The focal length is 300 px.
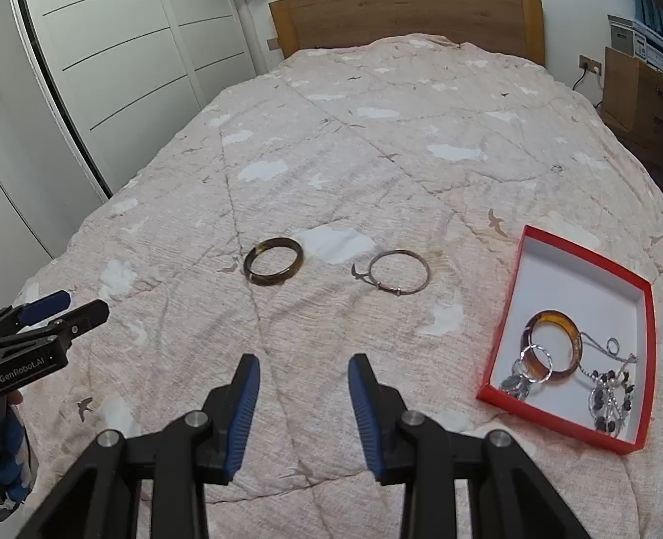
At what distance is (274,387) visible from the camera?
26.7 cm

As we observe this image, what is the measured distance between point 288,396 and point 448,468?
0.225 meters

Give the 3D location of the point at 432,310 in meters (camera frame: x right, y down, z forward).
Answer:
(0.103, 0.040, 0.290)

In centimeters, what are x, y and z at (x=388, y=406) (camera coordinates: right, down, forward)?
(1.8, 4.1, 8.2)

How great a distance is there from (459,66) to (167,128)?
4.274 ft

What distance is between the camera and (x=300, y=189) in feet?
1.544

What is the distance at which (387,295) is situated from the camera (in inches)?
12.30

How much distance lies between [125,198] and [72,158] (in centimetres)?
51.4

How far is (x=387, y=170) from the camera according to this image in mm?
484

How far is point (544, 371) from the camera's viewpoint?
22.1 cm

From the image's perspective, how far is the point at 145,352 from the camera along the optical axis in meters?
0.313

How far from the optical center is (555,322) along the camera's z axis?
9.99 inches

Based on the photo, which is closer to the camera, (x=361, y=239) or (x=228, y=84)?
(x=361, y=239)

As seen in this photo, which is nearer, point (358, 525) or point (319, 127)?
point (358, 525)

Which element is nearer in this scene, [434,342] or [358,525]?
[358,525]

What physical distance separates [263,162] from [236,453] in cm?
57.9

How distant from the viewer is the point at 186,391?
27.5cm
